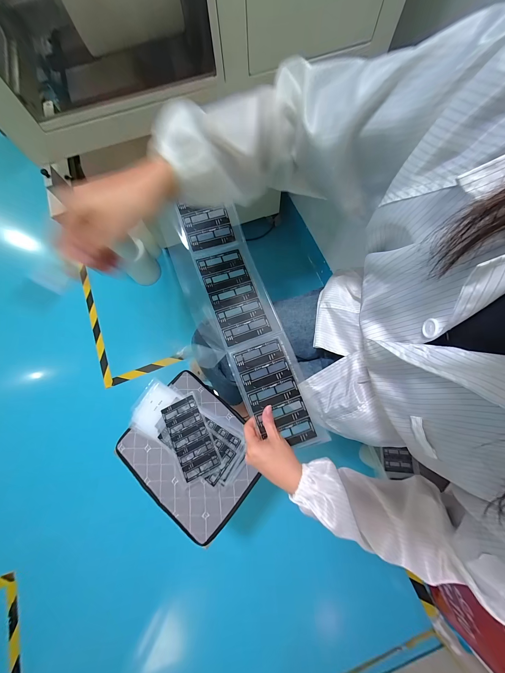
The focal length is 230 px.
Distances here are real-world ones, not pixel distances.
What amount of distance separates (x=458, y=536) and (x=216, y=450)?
0.437 m

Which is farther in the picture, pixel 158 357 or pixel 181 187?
pixel 158 357

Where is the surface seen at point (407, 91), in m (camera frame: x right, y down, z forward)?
(0.136, -0.214, 0.203)

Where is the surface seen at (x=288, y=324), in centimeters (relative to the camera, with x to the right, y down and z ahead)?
(7.6, -2.5, 49.5)

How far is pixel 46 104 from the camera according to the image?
47.0cm

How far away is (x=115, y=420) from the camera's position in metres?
2.059

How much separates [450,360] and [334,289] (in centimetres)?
31.6

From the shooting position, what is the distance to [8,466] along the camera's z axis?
5.636 feet

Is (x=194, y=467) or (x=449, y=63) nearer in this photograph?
(x=449, y=63)

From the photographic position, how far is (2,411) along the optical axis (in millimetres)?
1796

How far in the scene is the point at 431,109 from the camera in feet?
0.638

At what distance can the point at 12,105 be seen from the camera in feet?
1.059

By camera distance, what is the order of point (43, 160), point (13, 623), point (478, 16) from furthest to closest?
point (13, 623)
point (43, 160)
point (478, 16)

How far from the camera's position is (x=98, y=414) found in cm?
207.6

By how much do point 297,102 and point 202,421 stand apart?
59.8 cm

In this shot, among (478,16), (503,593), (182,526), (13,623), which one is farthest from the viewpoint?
(13,623)

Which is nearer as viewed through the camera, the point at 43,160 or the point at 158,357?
the point at 43,160

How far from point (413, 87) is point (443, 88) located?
2.7 cm

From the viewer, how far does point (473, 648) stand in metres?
0.661

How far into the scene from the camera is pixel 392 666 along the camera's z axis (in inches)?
31.27

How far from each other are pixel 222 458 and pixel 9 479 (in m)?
2.134

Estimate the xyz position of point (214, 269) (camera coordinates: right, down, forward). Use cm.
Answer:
(-7.3, -12.9, 44.7)

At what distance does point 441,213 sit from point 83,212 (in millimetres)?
326
